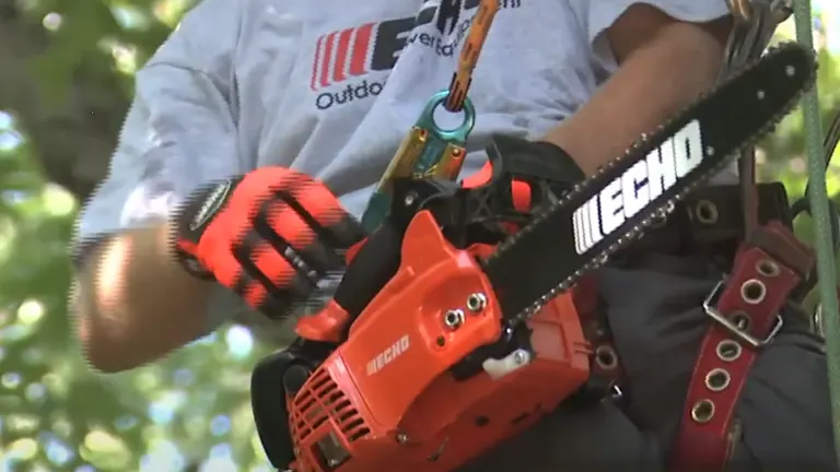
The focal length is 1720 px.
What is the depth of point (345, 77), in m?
1.711
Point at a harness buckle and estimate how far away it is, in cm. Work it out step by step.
Location: (734, 326)
Endpoints: (703, 301), (771, 341)
Size in the image = sqrt((771 - 703)^2 + (341 - 301)^2) = 79 px
Real size ≈ 6.3 cm
Distance from the camera = focal length * real size / size in the image = 1720 * 6.3 / 79 = 137.2 cm
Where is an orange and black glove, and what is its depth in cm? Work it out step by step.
Location: (266, 235)
Endpoints: (176, 233), (362, 237)
Size in the image = sqrt((362 - 176)^2 + (237 - 233)^2) = 186 px
Real size ≈ 15.2 cm
Distance from the camera = focal length * real size / size in the image = 1720 * 15.2 / 186 = 140.6 cm
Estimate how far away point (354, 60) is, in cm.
171.8
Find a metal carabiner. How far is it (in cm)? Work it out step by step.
Location: (422, 155)
Endpoints: (362, 225), (471, 102)
Size in the image = sqrt((471 - 362)^2 + (225 - 102)^2) = 164 px
Real size ≈ 13.2 cm
Distance from the camera = focal length * real size / size in the image = 1720 * 13.2 / 164 = 138.4 cm
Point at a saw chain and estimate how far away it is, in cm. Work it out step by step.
Location: (644, 184)
Endpoints: (497, 295), (812, 52)
Size in the image = sqrt((812 - 497)^2 + (295 - 52)^2) = 398 px
Real size ≈ 28.1 cm
Distance from the camera = focal length * real size / size in the image = 1720 * 28.1 / 398 = 121.4 cm
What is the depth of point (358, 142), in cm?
162.2
